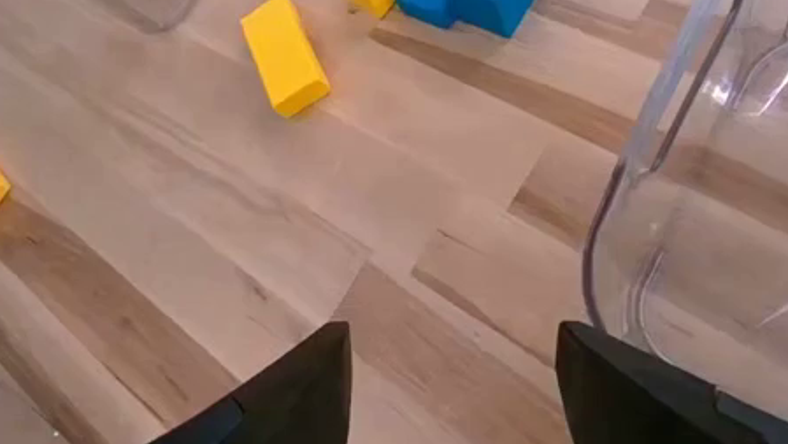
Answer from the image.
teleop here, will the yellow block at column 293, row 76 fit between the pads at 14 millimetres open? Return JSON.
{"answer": false}
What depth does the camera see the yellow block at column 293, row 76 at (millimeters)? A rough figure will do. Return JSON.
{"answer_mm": 287}
